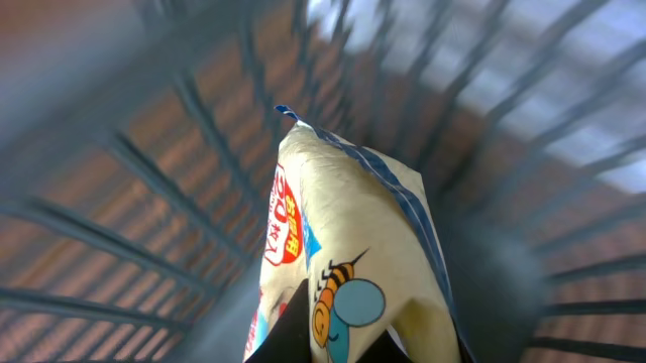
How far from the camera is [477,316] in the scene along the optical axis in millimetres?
313

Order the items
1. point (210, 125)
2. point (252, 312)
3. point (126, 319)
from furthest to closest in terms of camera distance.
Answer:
point (252, 312)
point (126, 319)
point (210, 125)

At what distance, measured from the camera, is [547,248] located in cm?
27.9

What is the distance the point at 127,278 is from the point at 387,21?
0.22m

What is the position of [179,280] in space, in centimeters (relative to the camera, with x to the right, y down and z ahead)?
(-10.5, 7.1, 23.4)

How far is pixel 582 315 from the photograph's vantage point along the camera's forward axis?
236mm

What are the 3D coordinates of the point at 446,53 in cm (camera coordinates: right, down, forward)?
(7.7, -8.2, 20.8)

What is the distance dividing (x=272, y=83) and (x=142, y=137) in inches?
3.19

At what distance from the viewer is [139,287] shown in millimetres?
204

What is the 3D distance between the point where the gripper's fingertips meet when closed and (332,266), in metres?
0.02

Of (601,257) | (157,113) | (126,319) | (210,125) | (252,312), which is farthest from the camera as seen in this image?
(252,312)

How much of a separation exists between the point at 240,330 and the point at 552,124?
30.4 cm

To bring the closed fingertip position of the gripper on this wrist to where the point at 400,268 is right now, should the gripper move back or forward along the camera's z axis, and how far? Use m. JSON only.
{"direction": "back", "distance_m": 0.022}

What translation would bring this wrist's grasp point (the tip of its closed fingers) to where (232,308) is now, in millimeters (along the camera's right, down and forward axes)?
(-87, 87, 216)

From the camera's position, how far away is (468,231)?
1.088 feet

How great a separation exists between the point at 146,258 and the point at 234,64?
12.5 centimetres

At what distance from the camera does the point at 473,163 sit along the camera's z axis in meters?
0.27

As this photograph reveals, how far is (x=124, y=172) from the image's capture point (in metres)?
0.15

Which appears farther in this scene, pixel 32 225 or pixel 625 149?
pixel 625 149

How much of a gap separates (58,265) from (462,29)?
245mm

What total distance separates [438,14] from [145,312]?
0.27 metres

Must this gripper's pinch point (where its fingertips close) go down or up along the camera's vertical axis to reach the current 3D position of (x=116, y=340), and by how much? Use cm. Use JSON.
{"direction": "down", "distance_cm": 7.1}

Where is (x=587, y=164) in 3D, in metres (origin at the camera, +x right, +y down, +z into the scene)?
(0.168, -0.011, 0.208)

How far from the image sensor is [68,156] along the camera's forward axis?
0.419 feet

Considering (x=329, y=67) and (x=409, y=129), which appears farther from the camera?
(x=409, y=129)

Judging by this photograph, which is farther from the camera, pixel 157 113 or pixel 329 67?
pixel 329 67

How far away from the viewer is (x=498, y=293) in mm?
321
